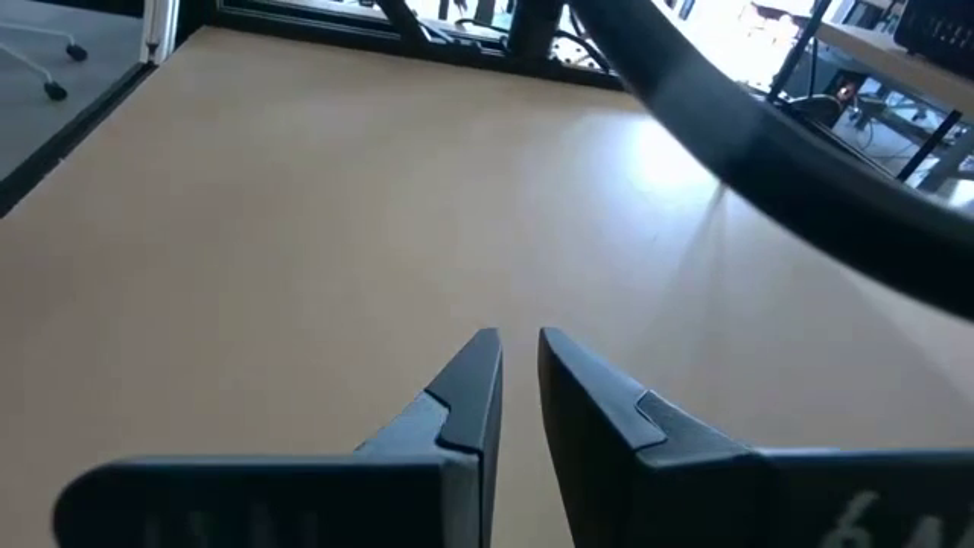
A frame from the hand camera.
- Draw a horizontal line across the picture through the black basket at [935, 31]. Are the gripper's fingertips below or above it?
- Below.
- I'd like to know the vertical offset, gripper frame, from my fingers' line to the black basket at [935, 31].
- 0.094 m up.
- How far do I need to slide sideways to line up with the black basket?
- 0.295 m right.
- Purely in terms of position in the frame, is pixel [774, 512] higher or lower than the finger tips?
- Lower.
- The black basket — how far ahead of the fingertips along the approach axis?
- 0.277 m.
